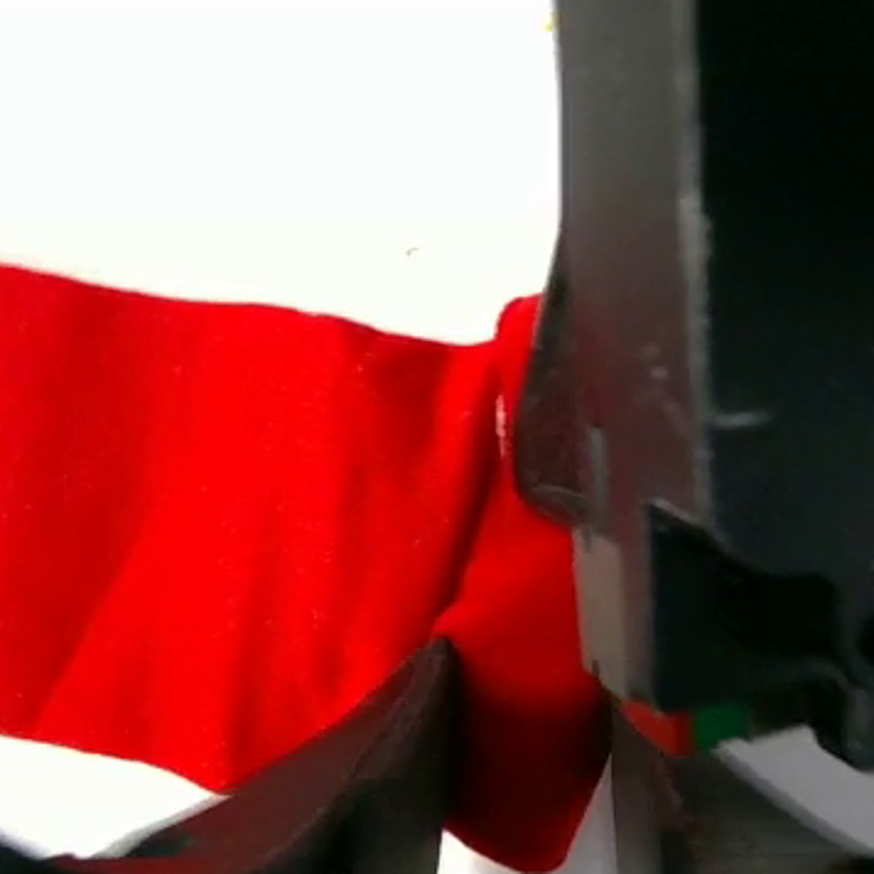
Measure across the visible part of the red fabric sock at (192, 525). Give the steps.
True size ≈ 7.9 cm
Edge pixels: (170, 768), (212, 306)
Size in the image = √((212 - 170)² + (768 - 306)²) = 464 px
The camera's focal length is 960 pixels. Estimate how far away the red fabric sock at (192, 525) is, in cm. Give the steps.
Depth = focal length · true size / size in the image = 960 · 7.9 / 464 = 16.3 cm
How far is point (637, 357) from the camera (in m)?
0.046
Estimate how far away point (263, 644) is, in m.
0.156
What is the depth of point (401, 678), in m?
0.126
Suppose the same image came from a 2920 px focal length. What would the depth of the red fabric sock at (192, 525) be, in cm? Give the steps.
Depth = focal length · true size / size in the image = 2920 · 7.9 / 464 = 49.7 cm
